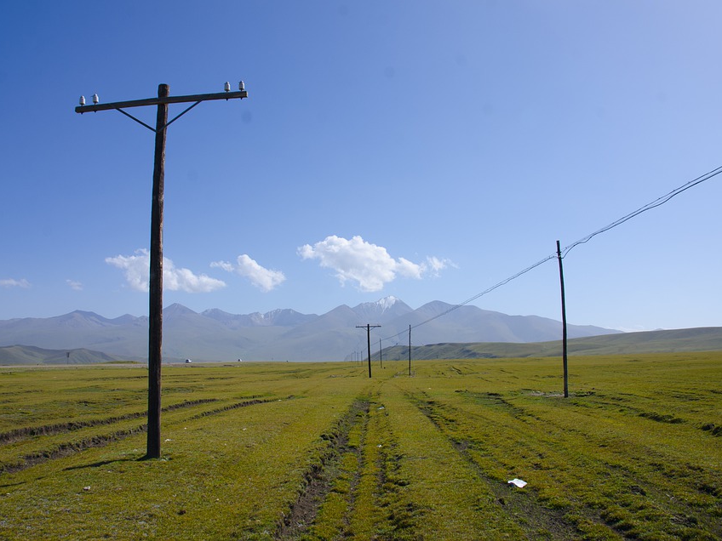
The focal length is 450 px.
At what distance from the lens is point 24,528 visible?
1169 cm

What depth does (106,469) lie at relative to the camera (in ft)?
57.4

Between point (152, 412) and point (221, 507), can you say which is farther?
point (152, 412)

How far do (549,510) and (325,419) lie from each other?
804 inches

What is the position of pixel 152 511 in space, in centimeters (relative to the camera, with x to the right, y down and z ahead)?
(-603, 700, 1304)

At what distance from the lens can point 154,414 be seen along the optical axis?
62.1 ft

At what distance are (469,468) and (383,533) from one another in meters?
7.33

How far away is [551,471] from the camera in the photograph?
669 inches

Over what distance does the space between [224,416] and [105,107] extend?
2384 cm

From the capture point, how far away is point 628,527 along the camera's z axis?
11.5 meters

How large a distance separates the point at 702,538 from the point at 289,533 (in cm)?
1019

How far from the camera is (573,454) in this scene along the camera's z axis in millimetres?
19049

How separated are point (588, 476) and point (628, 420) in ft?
45.1

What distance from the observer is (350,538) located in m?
11.7

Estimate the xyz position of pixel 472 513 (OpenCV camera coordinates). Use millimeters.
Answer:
(3247, 7061, 13005)

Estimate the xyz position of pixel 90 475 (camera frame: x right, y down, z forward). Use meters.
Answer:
(-10.12, 7.68, 16.88)

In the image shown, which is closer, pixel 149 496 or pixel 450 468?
pixel 149 496

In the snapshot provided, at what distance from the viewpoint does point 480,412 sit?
33749 mm

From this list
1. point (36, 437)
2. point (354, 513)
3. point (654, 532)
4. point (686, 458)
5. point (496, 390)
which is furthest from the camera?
point (496, 390)

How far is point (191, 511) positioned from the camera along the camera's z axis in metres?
13.2

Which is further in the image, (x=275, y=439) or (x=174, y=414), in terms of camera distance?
(x=174, y=414)

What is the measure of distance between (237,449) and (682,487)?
57.5ft

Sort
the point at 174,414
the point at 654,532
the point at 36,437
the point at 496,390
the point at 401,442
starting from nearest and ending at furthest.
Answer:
the point at 654,532 → the point at 401,442 → the point at 36,437 → the point at 174,414 → the point at 496,390
